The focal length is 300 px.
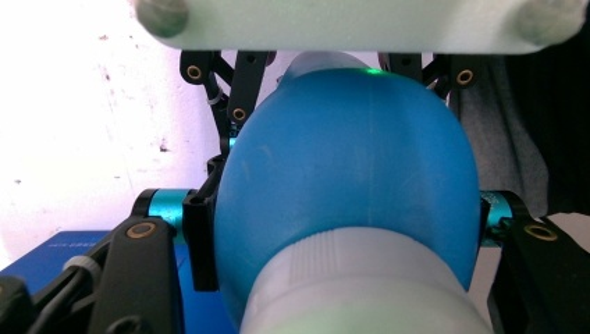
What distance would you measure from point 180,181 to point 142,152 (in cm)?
4.3

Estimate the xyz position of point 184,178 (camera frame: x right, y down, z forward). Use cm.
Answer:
(-10.6, 1.1, 29.0)

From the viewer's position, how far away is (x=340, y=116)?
0.073 m

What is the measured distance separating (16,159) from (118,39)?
16.1cm

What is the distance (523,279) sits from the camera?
0.069m

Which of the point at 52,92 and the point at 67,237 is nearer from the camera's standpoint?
the point at 52,92

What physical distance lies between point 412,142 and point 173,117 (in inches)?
9.60

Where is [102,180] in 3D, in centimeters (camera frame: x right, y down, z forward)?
(-18.8, 1.3, 29.3)

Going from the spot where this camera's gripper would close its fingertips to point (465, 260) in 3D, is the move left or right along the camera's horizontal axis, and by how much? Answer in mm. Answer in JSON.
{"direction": "right", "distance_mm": 34}

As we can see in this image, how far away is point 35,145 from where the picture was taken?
282 mm

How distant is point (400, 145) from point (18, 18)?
326 millimetres

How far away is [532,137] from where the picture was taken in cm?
32.4

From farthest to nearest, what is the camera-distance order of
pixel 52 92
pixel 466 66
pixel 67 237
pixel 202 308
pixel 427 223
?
1. pixel 67 237
2. pixel 52 92
3. pixel 202 308
4. pixel 466 66
5. pixel 427 223

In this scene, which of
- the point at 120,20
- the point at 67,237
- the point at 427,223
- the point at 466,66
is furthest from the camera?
the point at 67,237

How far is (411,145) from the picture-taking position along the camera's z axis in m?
0.072

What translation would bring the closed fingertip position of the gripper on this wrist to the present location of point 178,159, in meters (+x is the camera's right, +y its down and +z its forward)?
(-0.119, -0.015, 0.170)

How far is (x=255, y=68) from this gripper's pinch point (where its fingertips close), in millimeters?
51

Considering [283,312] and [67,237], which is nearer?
[283,312]

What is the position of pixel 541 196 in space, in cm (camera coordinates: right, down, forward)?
(28.4, 3.4, 34.4)

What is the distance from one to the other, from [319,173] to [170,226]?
46mm

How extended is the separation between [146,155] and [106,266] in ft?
0.782

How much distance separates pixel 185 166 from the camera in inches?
11.24

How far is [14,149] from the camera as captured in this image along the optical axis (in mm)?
284

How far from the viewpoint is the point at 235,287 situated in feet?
0.255

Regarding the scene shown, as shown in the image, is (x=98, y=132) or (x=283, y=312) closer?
(x=283, y=312)

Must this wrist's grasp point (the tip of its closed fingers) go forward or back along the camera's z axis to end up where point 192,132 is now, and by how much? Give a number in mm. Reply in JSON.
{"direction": "forward", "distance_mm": 161}

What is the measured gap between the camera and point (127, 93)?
0.866 ft
